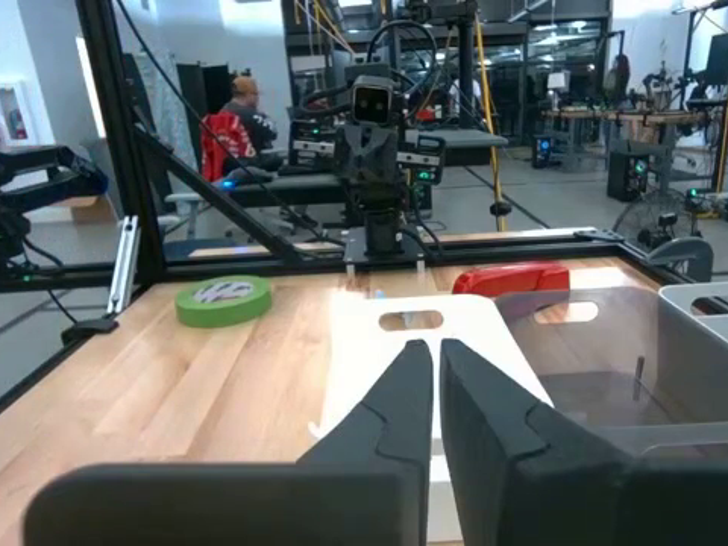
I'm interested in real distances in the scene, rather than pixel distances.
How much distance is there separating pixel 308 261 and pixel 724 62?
4135mm

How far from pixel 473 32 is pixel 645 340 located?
1.299 metres

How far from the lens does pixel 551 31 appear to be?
4.953m

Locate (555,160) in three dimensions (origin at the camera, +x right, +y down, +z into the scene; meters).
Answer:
(2.099, -1.235, 5.268)

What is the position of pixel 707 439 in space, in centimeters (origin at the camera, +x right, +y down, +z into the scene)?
(17.9, 8.7, 24.4)

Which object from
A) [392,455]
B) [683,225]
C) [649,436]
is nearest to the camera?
[392,455]

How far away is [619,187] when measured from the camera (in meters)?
4.239

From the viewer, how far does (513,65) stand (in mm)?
5134

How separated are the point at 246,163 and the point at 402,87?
2.533 ft

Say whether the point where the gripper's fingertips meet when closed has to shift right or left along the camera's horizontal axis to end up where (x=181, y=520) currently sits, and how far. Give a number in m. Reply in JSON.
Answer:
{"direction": "left", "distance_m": 0.030}

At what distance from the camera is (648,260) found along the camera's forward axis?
0.652 m

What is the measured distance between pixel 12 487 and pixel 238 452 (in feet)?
0.519

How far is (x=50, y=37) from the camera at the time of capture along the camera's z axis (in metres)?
4.353

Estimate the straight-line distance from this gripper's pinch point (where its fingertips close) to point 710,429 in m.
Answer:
0.224

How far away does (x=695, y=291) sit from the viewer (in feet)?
1.342

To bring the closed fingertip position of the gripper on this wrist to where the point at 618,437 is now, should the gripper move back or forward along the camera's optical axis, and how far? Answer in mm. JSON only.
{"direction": "forward", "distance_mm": 141}

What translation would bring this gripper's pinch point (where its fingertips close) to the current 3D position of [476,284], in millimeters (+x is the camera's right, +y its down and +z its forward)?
(108, -7, 425)

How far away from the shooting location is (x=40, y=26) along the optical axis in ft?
13.888

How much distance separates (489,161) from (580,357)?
2.908 ft

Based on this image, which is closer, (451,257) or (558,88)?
(451,257)

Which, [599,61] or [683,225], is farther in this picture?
[599,61]

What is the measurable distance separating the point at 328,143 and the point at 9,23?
190.35 inches

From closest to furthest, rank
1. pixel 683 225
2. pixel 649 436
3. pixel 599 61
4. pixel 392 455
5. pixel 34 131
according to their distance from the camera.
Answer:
pixel 392 455
pixel 649 436
pixel 683 225
pixel 34 131
pixel 599 61

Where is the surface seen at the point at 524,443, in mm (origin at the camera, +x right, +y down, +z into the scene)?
(20, 22, 61)

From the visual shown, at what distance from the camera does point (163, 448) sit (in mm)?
391

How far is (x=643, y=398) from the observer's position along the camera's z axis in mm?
400
